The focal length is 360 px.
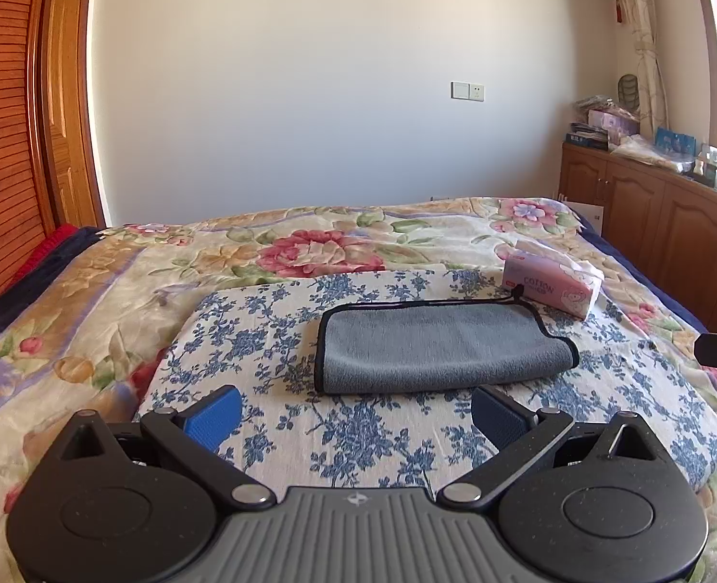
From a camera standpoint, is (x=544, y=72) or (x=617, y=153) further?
(x=544, y=72)

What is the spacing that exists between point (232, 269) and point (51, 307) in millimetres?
391

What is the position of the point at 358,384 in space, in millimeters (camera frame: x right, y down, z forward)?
(0, 91, 345)

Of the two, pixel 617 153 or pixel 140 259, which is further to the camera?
pixel 617 153

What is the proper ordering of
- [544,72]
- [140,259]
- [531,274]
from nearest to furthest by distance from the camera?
[531,274] → [140,259] → [544,72]

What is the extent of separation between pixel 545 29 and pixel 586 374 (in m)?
1.928

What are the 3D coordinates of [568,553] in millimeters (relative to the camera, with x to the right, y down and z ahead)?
(33, 41, 38)

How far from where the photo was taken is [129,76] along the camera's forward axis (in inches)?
50.90

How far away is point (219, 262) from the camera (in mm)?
737

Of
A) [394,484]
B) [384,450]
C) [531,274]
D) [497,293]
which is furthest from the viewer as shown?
[497,293]

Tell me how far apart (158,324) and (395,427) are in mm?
423

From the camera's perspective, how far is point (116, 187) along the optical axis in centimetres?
156.3

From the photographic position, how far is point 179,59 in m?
1.309

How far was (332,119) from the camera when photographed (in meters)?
1.548

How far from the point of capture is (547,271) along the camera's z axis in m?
0.494

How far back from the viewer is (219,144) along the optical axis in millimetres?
1549

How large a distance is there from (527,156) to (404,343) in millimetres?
1698

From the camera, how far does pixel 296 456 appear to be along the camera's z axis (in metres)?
0.286

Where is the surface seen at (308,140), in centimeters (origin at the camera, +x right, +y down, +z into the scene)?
(-23.9, -71.7, 158.8)

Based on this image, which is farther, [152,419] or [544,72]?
[544,72]

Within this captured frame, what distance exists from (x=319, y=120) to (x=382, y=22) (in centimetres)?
58.5

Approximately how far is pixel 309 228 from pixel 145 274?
413 millimetres

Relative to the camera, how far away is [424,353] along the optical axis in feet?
1.326
